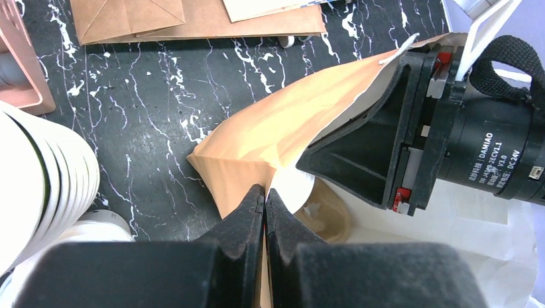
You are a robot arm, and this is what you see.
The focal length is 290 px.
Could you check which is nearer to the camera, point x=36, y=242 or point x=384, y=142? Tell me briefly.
Should be point x=36, y=242.
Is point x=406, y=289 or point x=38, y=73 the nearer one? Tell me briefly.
Pretty sure it's point x=406, y=289.
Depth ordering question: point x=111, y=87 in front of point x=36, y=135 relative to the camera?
No.
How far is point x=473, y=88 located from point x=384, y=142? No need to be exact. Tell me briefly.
Estimated: 6 centimetres.
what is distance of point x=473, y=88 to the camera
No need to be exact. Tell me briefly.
Somewhere near 16 centimetres.
